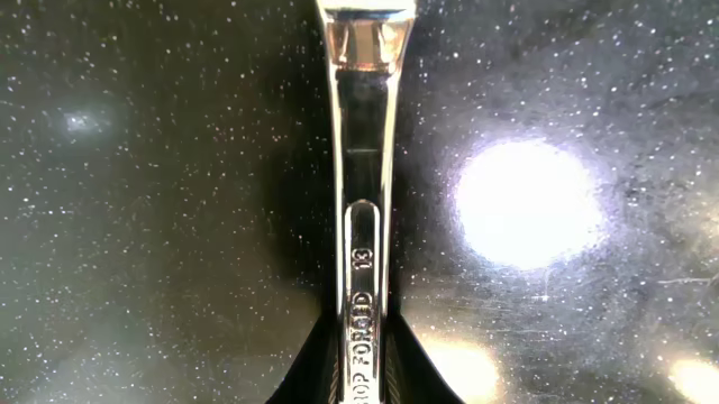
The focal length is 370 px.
Q: Length of the straight line joining the point at [417, 263] and the shiny steel spanner at [365, 168]? No need to be exact.
A: 3 cm
Q: Give me the range from the camera to the point at [303, 135]. No need to be exact.
A: 8 cm
Q: What's the depth to the shiny steel spanner at [365, 168]? No need to be exact.
A: 8 cm
Q: how far is the point at [582, 269] from the point at [500, 49] in real life
No need to be exact.
A: 6 cm
Q: From this vantage point, how far off is the point at [174, 64]? No need to be exact.
A: 7 cm
Q: Now find how far the point at [404, 287] is from the point at [174, 64]. No need to be exact.
A: 7 cm
